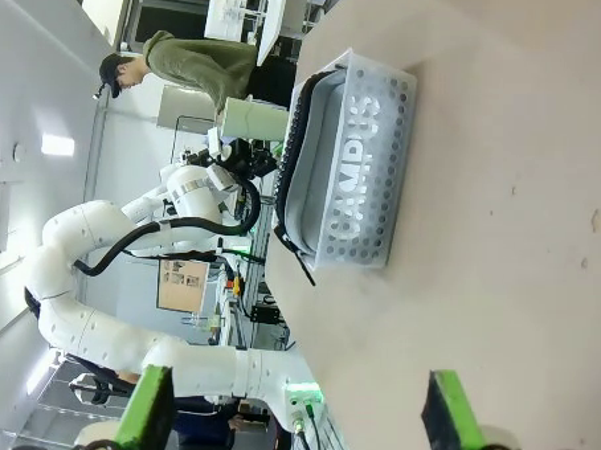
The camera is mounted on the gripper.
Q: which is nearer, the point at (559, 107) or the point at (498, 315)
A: The point at (559, 107) is in front.
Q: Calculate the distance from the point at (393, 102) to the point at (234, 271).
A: The distance is about 202.9 cm.
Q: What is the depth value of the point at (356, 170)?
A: The camera is 45.2 cm from the point at (356, 170).
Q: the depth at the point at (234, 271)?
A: Depth: 241.0 cm.
